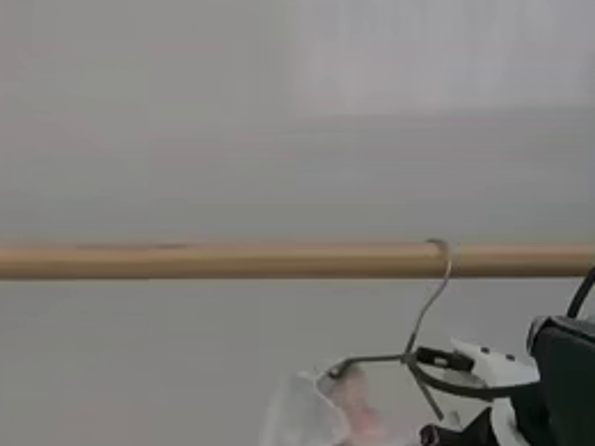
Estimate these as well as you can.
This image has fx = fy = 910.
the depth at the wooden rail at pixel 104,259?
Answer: Roughly 70.6 cm.
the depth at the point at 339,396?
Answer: Roughly 67.1 cm.
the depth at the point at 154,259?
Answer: Roughly 70.3 cm.
